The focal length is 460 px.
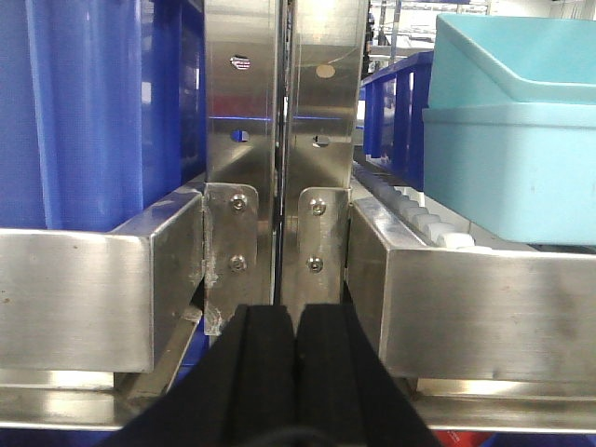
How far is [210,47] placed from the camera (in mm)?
297

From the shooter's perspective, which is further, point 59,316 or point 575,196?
point 575,196

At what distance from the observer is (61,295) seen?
0.211 meters

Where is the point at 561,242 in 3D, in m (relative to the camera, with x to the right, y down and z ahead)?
(0.175, 0.025, 0.298)

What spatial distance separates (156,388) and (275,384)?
0.200 meters

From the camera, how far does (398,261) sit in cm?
22.9

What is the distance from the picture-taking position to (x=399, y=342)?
23.1 cm

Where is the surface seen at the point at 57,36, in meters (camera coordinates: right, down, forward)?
(-0.113, -0.082, 0.226)

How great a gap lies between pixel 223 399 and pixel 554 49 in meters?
0.585

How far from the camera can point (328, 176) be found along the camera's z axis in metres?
0.330

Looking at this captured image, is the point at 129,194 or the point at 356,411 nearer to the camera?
the point at 356,411

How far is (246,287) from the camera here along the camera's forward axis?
35.6cm

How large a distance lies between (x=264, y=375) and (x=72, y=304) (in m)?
0.157

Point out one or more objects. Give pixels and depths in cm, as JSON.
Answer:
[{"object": "shelf", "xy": [74, 303], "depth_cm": 21.2}, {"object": "upright steel posts", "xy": [280, 140], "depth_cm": 31.6}]

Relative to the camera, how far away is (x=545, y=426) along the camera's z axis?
0.818 feet

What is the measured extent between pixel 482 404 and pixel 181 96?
31.3 cm

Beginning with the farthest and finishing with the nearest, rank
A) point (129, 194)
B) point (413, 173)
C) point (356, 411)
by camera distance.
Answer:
point (413, 173)
point (129, 194)
point (356, 411)

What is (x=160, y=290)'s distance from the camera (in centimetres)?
23.1
